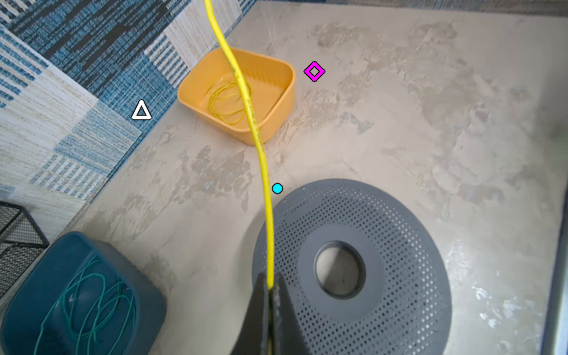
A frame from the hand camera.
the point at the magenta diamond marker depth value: 0.441 m.
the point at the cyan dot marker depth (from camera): 0.348 m.
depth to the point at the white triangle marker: 0.505 m.
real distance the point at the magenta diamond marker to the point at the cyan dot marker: 0.267 m.
